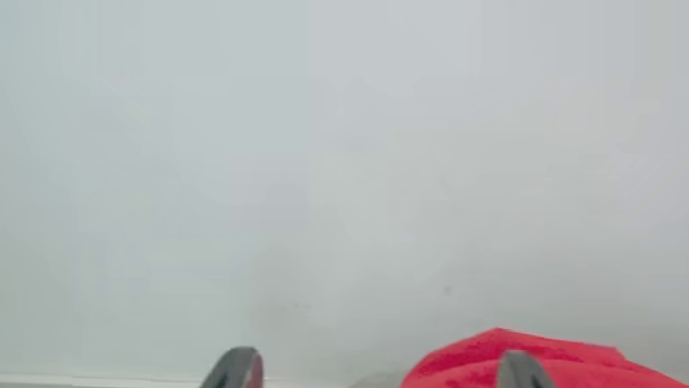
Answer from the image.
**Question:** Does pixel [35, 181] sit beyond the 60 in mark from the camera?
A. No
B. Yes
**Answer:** A

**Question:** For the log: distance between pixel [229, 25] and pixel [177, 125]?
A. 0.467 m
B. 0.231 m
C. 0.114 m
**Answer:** C

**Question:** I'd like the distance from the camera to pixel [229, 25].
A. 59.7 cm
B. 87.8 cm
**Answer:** A

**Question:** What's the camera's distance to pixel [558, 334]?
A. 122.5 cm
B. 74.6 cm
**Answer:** B

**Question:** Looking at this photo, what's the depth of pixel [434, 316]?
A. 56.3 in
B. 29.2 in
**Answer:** B

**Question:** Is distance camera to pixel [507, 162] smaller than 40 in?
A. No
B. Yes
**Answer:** B

